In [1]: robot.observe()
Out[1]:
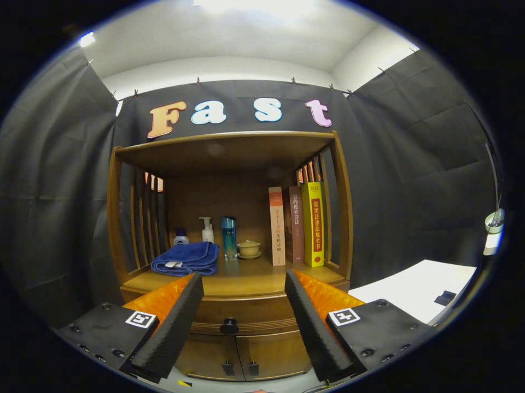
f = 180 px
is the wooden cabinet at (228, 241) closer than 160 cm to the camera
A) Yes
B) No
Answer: A)
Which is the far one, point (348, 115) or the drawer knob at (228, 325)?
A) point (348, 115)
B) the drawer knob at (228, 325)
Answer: A)
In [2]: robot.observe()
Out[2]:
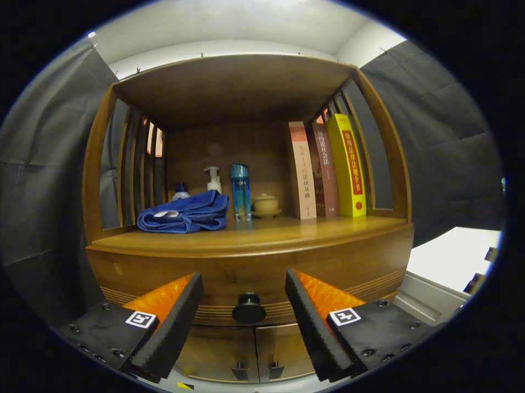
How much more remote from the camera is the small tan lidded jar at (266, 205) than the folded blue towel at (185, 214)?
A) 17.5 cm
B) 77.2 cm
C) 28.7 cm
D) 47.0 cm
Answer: A)
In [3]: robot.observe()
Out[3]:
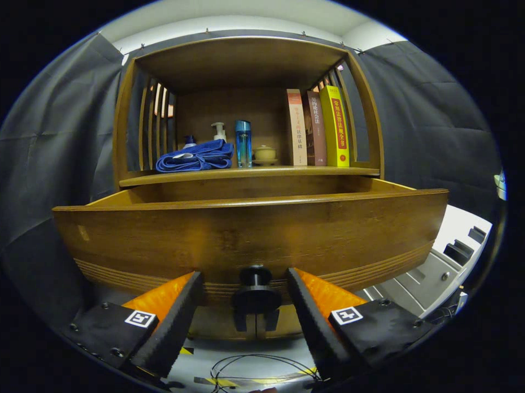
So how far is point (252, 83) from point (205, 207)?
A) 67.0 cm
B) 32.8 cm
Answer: A)
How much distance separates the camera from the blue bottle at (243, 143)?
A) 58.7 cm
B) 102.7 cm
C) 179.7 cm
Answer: A)
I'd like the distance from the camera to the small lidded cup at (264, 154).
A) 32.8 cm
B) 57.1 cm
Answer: B)
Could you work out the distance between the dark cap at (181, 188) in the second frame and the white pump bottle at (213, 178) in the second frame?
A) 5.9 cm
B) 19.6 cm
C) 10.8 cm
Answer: C)
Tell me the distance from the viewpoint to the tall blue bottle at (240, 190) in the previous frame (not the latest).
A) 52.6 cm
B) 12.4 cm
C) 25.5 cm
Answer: A)
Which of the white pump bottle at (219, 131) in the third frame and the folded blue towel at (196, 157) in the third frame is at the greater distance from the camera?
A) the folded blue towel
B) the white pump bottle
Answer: B)
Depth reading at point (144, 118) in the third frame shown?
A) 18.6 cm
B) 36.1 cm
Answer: B)
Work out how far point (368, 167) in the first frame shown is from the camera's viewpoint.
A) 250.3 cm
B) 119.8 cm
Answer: B)
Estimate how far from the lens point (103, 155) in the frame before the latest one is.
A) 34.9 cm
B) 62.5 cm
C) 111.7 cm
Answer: B)
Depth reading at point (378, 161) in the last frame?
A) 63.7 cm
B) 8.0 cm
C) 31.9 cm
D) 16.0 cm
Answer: C)
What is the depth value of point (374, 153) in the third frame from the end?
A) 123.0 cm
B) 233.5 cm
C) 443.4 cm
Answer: A)
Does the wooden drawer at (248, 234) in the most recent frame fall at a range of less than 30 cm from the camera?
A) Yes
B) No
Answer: A)
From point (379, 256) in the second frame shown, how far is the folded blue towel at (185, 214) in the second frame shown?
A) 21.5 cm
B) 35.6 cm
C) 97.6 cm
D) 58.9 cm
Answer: B)
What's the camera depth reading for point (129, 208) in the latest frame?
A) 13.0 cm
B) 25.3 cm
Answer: A)
